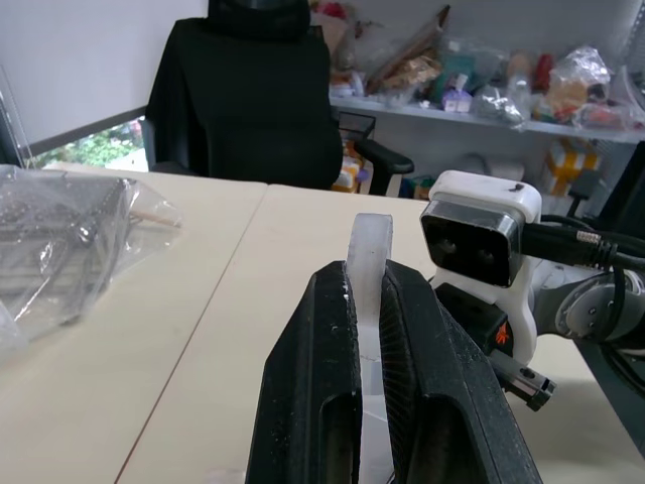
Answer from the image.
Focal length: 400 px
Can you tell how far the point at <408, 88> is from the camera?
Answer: 1505 mm
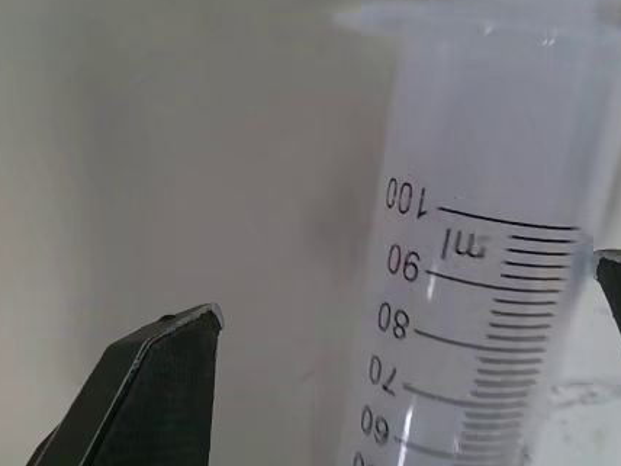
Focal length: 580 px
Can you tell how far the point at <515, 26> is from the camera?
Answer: 80 mm
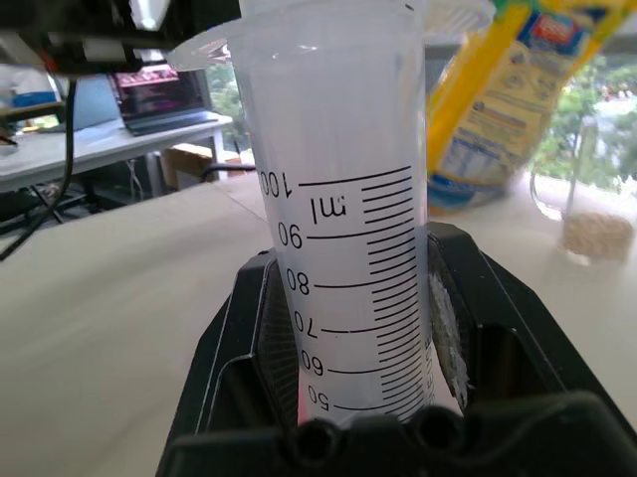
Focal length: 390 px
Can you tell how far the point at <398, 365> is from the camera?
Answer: 86 mm
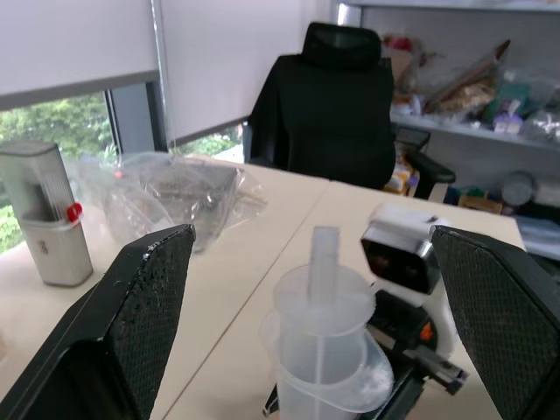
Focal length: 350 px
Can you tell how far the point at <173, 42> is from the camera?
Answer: 895 mm
